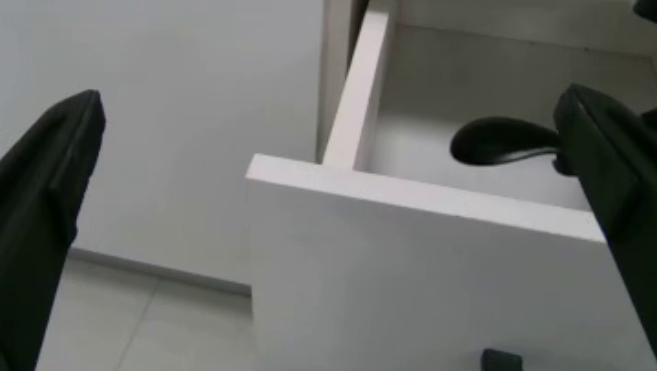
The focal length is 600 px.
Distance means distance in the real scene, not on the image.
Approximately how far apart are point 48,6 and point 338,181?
0.371 meters

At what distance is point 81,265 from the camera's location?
0.809 m

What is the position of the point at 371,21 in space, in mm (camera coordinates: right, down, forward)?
(32, -125, 453)

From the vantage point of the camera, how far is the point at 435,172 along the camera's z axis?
54.1cm

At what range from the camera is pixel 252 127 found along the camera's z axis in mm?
550

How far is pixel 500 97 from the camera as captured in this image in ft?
2.004

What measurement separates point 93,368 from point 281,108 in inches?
17.05

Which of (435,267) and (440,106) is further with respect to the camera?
(440,106)

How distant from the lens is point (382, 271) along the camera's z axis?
0.991 ft

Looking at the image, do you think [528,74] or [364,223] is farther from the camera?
[528,74]

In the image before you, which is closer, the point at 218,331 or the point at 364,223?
the point at 364,223

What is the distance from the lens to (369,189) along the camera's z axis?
269 mm

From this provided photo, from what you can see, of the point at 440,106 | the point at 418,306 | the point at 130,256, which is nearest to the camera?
the point at 418,306

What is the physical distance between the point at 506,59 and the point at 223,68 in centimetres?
31.4

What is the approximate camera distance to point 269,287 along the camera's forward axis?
1.106 ft

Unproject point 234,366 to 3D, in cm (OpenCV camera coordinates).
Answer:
(-11.6, 21.8, 73.2)

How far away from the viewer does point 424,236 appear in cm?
27.7

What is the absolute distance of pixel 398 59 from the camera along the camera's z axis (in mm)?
638

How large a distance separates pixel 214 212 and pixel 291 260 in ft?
1.132

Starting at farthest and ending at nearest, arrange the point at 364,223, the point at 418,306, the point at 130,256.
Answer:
the point at 130,256, the point at 418,306, the point at 364,223

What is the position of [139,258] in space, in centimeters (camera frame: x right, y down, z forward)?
(-23.2, 8.9, 72.4)

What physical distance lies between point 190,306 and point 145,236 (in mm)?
133

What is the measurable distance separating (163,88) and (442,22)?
321 millimetres
